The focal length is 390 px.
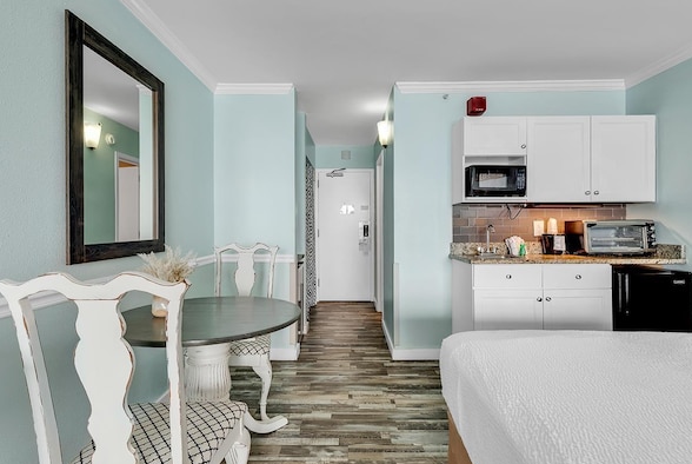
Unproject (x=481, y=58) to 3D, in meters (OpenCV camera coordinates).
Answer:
(1.02, -1.30, 2.95)

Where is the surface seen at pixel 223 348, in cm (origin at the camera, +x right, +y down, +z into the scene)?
(-61, 58, 196)

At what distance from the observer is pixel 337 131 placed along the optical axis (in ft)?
16.8

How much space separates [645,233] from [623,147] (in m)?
0.70

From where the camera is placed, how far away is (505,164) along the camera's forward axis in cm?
335

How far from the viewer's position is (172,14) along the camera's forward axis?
2.28 meters

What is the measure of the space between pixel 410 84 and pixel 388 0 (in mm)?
1307

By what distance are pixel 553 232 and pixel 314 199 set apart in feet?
10.8

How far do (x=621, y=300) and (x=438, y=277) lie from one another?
1.34 metres

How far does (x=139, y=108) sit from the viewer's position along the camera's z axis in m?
2.19

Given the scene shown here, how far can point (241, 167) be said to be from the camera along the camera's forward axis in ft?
11.5

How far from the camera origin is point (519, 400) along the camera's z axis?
3.66 ft

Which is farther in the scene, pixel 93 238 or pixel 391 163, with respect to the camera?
pixel 391 163

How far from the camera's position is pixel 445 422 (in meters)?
2.43

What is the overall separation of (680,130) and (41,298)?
160 inches

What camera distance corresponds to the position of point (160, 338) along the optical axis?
1463mm

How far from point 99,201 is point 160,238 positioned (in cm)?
62

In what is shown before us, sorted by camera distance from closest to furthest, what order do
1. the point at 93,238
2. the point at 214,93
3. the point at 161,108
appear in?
the point at 93,238 < the point at 161,108 < the point at 214,93

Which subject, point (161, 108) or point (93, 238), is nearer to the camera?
point (93, 238)

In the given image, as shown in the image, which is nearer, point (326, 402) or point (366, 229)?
point (326, 402)

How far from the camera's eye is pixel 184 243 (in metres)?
2.85

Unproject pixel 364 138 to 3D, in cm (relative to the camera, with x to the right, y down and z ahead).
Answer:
(25, -132, 553)

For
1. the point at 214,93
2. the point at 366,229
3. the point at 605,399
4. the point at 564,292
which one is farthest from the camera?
the point at 366,229
